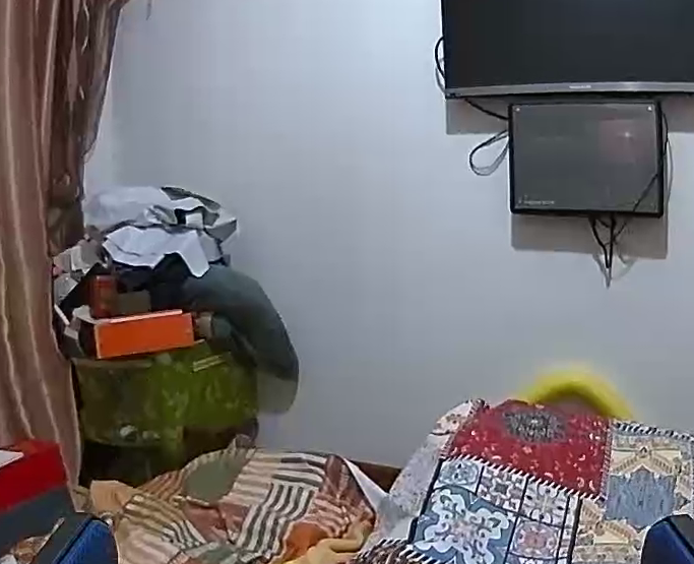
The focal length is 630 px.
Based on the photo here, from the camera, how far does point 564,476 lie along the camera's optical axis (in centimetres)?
84.8

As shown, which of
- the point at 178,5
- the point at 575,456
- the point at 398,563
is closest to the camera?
the point at 398,563

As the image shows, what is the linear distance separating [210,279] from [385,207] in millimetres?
545

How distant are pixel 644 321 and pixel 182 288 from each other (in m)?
1.269

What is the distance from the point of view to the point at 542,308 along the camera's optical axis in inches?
64.11

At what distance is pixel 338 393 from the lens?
1.957 m

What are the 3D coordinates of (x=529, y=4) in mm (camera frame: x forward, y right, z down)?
(1484, 465, -735)

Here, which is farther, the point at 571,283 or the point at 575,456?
the point at 571,283

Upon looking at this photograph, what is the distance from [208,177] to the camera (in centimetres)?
209.7

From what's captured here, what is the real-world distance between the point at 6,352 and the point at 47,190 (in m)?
0.585

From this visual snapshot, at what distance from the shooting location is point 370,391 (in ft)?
6.245

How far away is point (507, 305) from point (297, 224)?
0.698m

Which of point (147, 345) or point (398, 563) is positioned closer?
point (398, 563)

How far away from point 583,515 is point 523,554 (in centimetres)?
11.5

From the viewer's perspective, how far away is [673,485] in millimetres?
785

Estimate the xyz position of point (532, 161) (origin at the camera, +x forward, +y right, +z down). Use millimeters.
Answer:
(1527, 466, -313)

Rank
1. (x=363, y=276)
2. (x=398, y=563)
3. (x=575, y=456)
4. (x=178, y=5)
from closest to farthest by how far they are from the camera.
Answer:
(x=398, y=563) < (x=575, y=456) < (x=363, y=276) < (x=178, y=5)

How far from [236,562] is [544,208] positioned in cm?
110.3

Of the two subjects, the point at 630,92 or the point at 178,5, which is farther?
the point at 178,5

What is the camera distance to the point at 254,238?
2.033m

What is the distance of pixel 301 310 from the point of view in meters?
1.982

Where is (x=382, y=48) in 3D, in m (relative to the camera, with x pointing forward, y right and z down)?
(1.760, 0.098, -0.689)

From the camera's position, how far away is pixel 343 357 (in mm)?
1931
